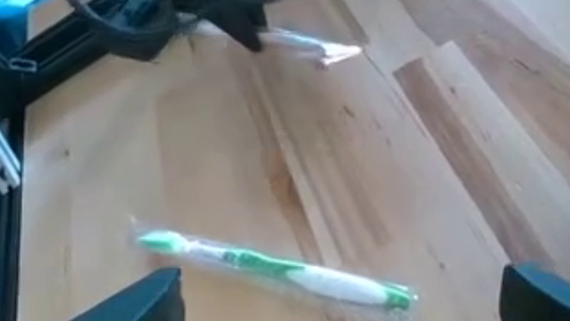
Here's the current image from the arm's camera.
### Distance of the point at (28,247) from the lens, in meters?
~0.464 m

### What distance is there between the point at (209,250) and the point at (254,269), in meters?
~0.037 m

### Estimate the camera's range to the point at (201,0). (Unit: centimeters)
~36.5 cm

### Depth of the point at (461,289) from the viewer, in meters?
~0.288 m

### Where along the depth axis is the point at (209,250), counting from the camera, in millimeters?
~366 mm

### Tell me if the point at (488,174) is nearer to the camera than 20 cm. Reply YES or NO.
NO

